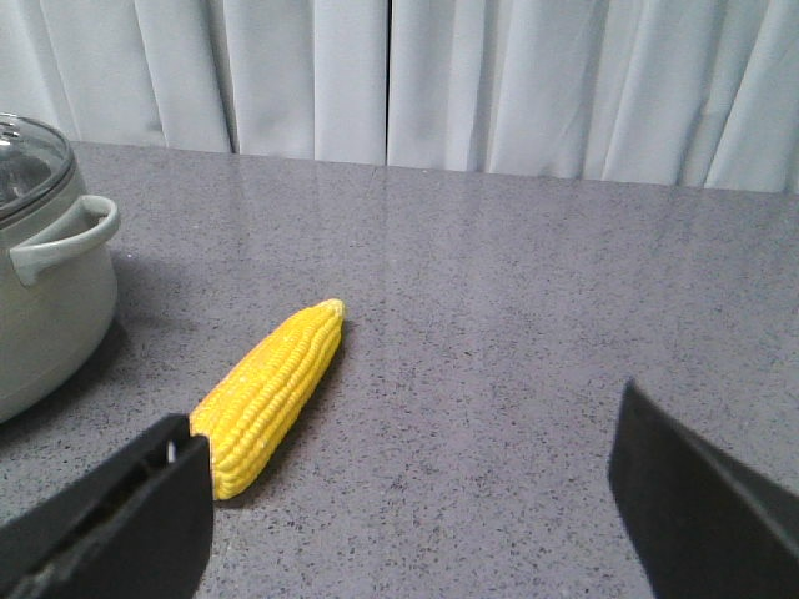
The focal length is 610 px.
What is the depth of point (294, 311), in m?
0.509
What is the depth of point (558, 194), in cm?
72.1
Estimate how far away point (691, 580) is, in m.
0.089
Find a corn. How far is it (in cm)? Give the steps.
Pixel: (245, 417)
Edge pixels: (235, 365), (298, 415)
Span in the image = √((298 − 235)² + (415 − 365)²) = 80 px
Physical span ≈ 4.9 cm
Distance from the camera = focal length × physical span / span in the image = 610 × 4.9 / 80 = 37.4 cm
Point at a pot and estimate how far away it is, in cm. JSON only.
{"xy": [56, 271], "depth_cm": 37.1}
